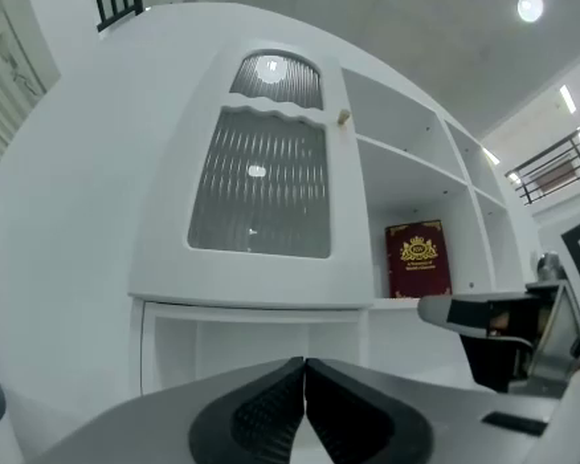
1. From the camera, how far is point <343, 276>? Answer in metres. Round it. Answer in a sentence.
In camera coordinates, point <343, 276> has a depth of 0.25 metres.
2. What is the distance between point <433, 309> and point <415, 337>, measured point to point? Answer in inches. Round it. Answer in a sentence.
The real-world distance between point <433, 309> and point <415, 337> is approximately 21 inches.
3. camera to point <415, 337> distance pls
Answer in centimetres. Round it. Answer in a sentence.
The z-distance from the camera to point <415, 337> is 52 centimetres.
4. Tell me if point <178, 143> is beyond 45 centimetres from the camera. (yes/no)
no
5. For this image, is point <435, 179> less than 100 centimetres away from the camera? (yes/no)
yes
